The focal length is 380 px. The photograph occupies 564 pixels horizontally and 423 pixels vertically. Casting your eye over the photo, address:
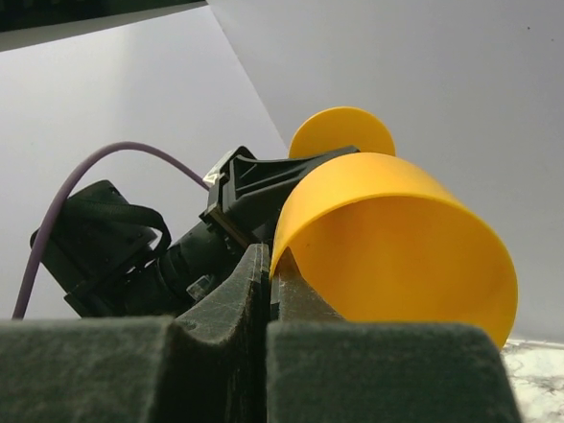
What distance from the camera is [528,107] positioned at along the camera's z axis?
1.637 ft

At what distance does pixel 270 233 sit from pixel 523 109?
0.446 meters

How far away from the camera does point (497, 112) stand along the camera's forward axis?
53.2 centimetres

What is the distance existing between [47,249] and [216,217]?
5.32 inches

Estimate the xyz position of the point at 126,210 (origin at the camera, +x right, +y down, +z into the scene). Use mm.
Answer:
(-113, -1, 273)

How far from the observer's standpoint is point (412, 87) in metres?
0.610

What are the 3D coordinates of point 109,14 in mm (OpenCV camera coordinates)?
(-1238, -1413, 2671)

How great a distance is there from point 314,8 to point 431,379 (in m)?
0.752

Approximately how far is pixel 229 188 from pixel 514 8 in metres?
0.450

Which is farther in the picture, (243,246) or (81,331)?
(243,246)

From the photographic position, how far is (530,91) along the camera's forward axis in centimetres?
48.6

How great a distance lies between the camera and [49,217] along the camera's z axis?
0.260m

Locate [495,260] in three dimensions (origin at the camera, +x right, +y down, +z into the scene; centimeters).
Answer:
(7.4, 1.7, 12.9)

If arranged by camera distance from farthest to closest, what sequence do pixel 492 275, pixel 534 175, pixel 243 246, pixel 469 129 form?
pixel 469 129 > pixel 534 175 > pixel 243 246 > pixel 492 275

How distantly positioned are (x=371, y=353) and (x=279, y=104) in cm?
89.5

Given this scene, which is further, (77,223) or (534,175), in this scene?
(534,175)

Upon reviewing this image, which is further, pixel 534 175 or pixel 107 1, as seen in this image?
pixel 107 1

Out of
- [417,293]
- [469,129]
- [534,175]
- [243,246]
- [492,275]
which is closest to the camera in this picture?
[492,275]

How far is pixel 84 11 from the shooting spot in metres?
2.574

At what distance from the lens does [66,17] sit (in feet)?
8.272

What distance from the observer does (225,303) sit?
88 millimetres

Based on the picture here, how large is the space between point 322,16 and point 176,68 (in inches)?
13.89

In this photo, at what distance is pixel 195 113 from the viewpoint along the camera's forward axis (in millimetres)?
837
